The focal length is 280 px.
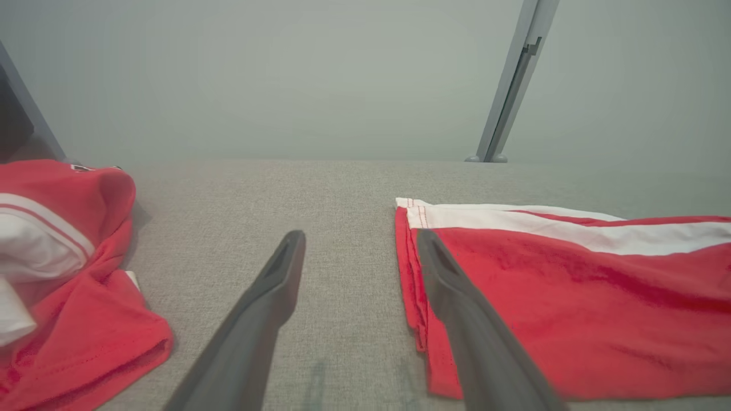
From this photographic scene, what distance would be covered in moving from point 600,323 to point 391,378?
14.0 centimetres

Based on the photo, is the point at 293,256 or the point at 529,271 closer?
the point at 293,256

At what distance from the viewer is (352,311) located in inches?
7.58

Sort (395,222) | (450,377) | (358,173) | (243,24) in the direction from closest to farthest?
(450,377), (395,222), (358,173), (243,24)

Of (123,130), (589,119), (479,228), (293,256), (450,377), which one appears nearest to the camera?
(293,256)

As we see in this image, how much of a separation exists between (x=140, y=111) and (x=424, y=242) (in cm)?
71.4

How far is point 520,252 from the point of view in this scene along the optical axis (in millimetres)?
216

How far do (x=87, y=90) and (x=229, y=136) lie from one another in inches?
10.87

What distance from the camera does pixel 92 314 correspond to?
0.159 m

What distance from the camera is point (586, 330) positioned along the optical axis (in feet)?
0.567

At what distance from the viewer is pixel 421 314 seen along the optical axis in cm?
18.3

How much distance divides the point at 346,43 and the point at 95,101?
522 mm

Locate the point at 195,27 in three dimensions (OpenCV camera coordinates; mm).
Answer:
(-306, -342, 487)

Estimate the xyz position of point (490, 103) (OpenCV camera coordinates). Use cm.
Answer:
(27.9, -25.7, 62.0)

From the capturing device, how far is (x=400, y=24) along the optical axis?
0.513m

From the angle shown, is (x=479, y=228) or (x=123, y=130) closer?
(x=479, y=228)

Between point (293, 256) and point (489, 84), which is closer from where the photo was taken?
point (293, 256)

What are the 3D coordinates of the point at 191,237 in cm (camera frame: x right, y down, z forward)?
(-15.4, 1.7, 24.6)

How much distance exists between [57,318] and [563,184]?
1.618 feet

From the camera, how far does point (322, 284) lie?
0.686 ft

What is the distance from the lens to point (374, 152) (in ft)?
2.203

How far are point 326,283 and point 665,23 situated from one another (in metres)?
0.847

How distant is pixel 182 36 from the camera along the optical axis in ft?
1.616
